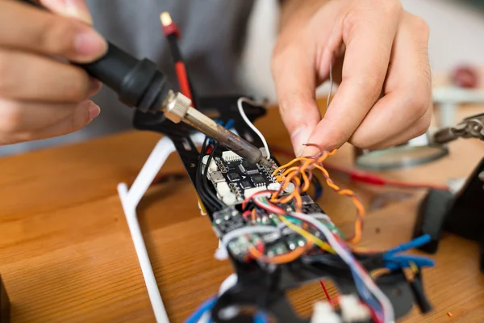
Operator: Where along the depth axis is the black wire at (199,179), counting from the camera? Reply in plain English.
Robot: In camera coordinates, the black wire at (199,179) has a depth of 330 millimeters.
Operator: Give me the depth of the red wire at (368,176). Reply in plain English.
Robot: The red wire at (368,176) lies at roughly 430 millimeters from the camera.
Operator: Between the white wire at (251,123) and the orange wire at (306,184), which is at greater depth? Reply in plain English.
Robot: For the white wire at (251,123) versus the orange wire at (306,184), the deeper object is the white wire.
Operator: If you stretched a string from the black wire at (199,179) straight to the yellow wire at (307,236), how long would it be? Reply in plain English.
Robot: The estimated distance from the yellow wire at (307,236) to the black wire at (199,179) is 70 millimeters.
